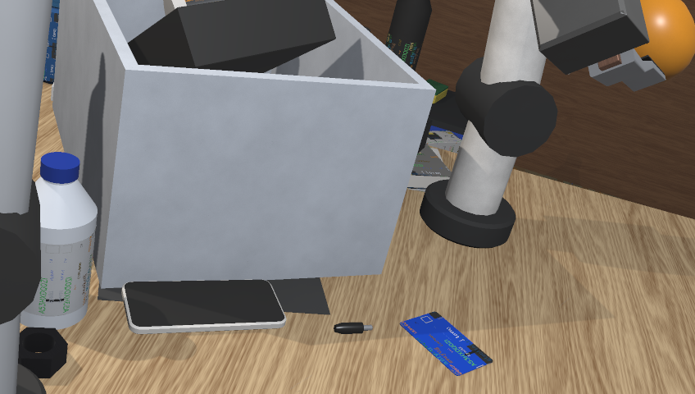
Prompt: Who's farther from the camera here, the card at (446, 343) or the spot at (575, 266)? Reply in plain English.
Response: Seen from the camera, of the card at (446, 343) and the spot at (575, 266) the further one is the spot at (575, 266).

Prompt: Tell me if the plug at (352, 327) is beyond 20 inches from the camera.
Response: Yes

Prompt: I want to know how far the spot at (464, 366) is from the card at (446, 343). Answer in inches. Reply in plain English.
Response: Measured point to point, the spot at (464, 366) and the card at (446, 343) are 1.4 inches apart.

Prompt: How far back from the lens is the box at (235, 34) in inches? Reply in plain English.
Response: In camera coordinates, the box at (235, 34) has a depth of 32.3 inches.

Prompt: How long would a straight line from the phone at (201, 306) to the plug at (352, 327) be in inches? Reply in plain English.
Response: The phone at (201, 306) and the plug at (352, 327) sit about 5.7 inches from each other.

